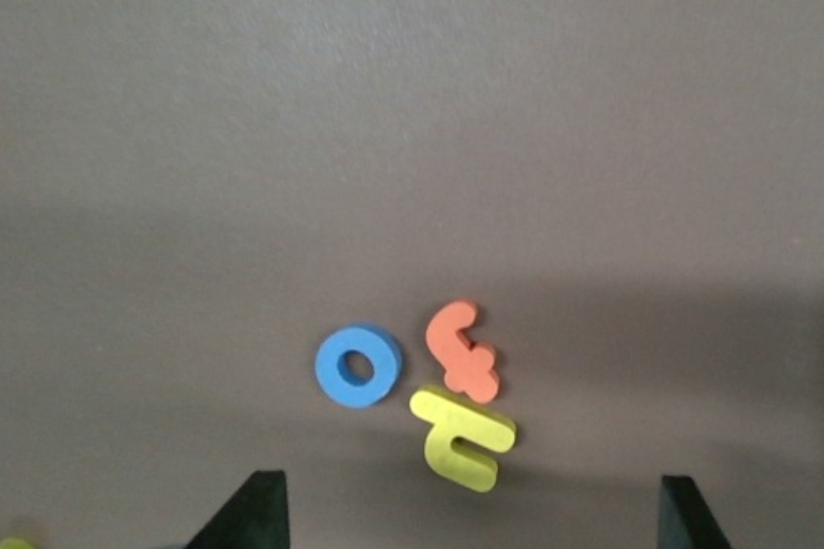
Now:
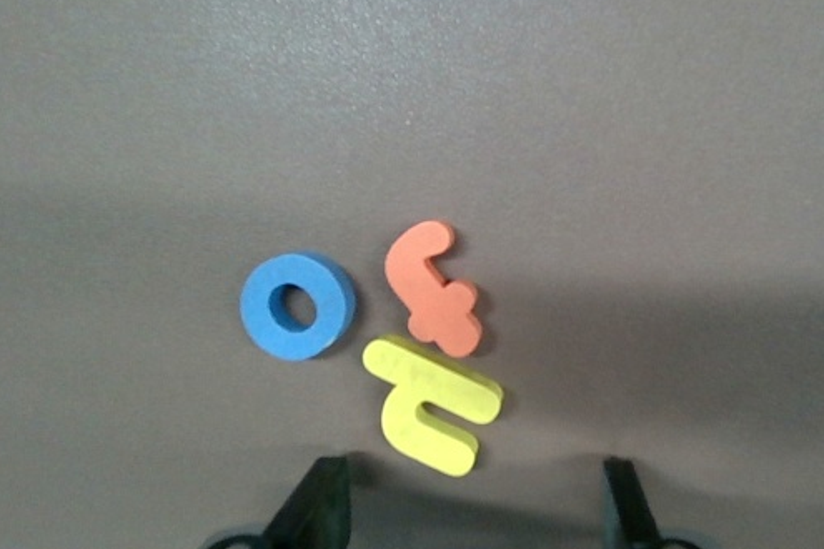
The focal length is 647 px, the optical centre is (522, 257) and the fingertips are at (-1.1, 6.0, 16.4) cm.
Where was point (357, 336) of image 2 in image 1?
[404, 386]
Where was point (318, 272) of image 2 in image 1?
[374, 340]
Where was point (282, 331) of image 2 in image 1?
[348, 386]
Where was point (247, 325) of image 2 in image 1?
[320, 382]
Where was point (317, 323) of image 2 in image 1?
[374, 379]
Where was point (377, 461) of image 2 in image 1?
[420, 481]
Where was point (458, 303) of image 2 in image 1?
[482, 363]
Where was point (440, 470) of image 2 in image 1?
[471, 487]
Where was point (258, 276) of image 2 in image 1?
[328, 345]
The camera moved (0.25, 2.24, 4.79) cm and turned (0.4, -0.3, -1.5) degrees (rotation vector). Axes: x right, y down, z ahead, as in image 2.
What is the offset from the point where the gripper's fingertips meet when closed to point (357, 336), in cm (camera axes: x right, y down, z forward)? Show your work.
In image 1: (404, 386)
Lens distortion: small
Without the rotation = (404, 386) rotated by (-0.4, 0.3, 1.5) degrees = (404, 387)
Parallax in y = 387 − 336 = 51 px
Pixels from centre = 387 − 257 = 130 px
Depth = (focal length × move down − pixels from centre × move ahead) / parallax = (647 × 2.24 − 130 × 4.79) / 51 = (1449.28 − 622.7) / 51 = 826.58 / 51 = 16.2 cm
Right of the camera = (x − centre x) × depth / focal length = (357 − 522) × 16.2 / 647 = -4.1 cm
Down from the camera = (y − centre y) × depth / focal length = (336 − 257) × 16.2 / 647 = 2.0 cm
Offset = (right, down, depth) − fingertips = (-4.1, 2.0, 16.2) − (-1.1, 6.0, 16.4) = (-3.0, -4.0, -0.2) cm
Between the fingers? no
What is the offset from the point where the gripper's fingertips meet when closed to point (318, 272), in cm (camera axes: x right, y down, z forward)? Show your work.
In image 1: (374, 340)
Lens distortion: small
Without the rotation = (374, 340) rotated by (-0.4, 0.3, 1.5) degrees = (375, 341)
Parallax in y = 341 − 272 = 69 px
Pixels from centre = 341 − 257 = 84 px
Depth = (focal length × move down − pixels from centre × move ahead) / parallax = (647 × 2.24 − 84 × 4.79) / 69 = (1449.28 − 402.36) / 69 = 1046.92 / 69 = 15.2 cm
Right of the camera = (x − centre x) × depth / focal length = (318 − 522) × 15.2 / 647 = -4.8 cm
Down from the camera = (y − centre y) × depth / focal length = (272 − 257) × 15.2 / 647 = 0.4 cm
Offset = (right, down, depth) − fingertips = (-4.8, 0.4, 15.2) − (-1.1, 6.0, 16.4) = (-3.7, -5.6, -1.2) cm
Between the fingers? no
